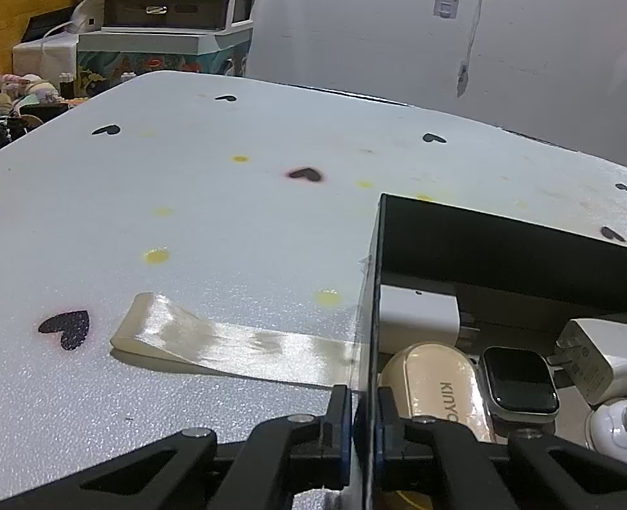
Of the watch at [519, 380] and the case at [439, 386], which one is farther from the camera? Answer: watch
Of the tabletop at [108, 216] and the ribbon at [211, 341], which one is farther from the camera? Answer: tabletop
Of the point at [408, 377] and the point at [308, 103], which one is farther from the camera? Answer: point at [308, 103]
Of the point at [455, 28] and the point at [394, 198], which one is farther from the camera? Answer: point at [455, 28]
is the point at [281, 369] further away than 50 cm from cam Answer: No
Can you measure the tabletop at [108, 216] to the watch at [519, 380] (cm)? Number only. Answer: 28
